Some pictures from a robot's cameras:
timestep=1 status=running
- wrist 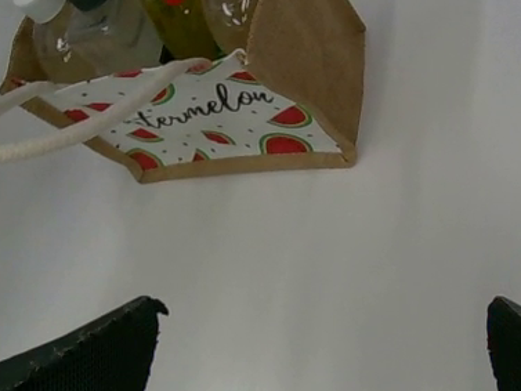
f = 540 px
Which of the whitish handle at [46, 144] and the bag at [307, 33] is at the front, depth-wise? whitish handle
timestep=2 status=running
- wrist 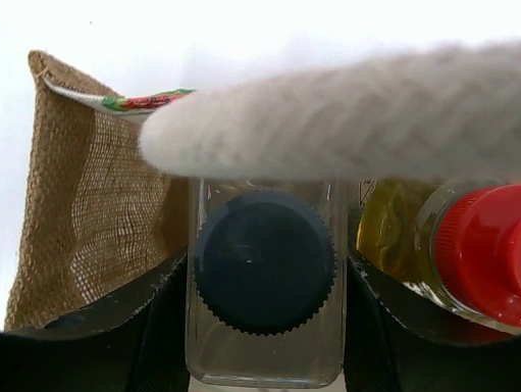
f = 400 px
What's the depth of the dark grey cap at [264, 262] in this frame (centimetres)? 9.6
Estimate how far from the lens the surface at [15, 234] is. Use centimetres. 28.3
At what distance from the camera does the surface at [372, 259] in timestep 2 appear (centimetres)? 12.3
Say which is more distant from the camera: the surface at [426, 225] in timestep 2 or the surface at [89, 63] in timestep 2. surface at [89, 63] in timestep 2
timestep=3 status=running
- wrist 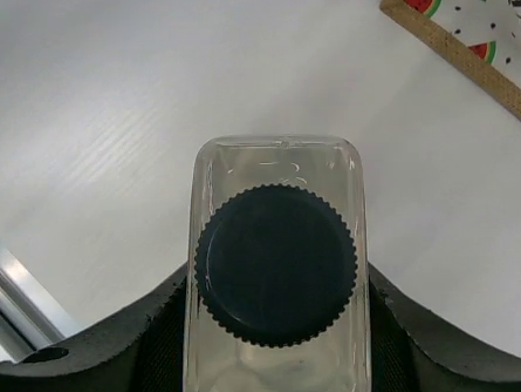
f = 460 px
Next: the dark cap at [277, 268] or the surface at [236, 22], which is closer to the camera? dark cap at [277, 268]
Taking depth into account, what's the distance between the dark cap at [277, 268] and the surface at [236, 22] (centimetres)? 26.6
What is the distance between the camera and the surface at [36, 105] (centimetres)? 32.2
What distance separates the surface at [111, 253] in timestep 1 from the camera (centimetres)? 51.9
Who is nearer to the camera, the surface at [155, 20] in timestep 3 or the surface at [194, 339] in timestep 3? surface at [194, 339] in timestep 3
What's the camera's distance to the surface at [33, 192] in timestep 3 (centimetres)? 31.2
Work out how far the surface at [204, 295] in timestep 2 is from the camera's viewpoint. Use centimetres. 9.8
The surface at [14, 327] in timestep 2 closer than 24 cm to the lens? yes
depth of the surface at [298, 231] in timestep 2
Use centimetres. 9.7
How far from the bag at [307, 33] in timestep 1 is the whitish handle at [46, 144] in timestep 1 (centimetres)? 19.0
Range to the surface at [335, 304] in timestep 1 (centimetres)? 39.0
